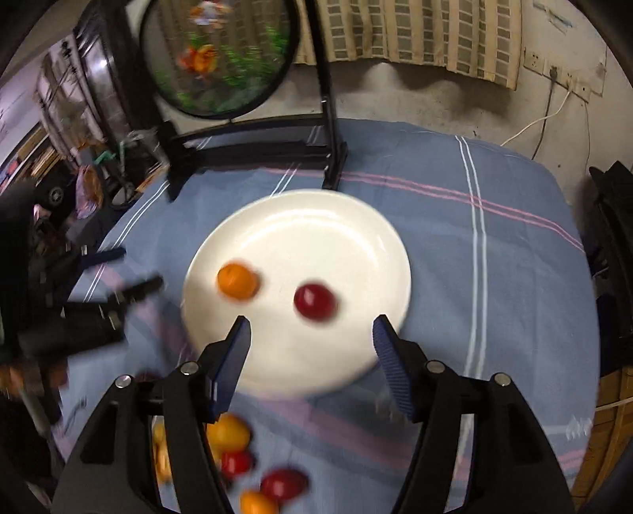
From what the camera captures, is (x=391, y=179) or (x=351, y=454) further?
(x=391, y=179)

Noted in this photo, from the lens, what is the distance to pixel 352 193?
342 millimetres

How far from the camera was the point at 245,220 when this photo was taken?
0.323 meters

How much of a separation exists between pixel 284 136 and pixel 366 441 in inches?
21.37

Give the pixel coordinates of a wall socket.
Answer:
(554,73)

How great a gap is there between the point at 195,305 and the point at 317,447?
201mm

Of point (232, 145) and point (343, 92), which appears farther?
point (343, 92)

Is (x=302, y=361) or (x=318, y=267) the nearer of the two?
(x=302, y=361)

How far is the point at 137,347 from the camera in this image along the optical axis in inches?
10.02

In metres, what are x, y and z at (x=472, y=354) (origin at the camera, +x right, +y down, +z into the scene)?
(0.157, 0.095, 0.189)

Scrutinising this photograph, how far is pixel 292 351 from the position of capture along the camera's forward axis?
0.749 ft

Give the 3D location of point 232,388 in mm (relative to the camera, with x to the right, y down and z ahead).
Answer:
(-30, 48, 77)

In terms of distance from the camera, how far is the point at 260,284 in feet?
0.920

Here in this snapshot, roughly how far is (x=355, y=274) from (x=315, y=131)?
0.357 meters

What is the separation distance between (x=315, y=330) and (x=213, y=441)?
6.24 inches

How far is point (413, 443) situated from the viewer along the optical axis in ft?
0.518

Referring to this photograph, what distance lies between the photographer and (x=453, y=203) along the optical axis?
0.954 feet

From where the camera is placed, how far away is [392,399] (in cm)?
18.8
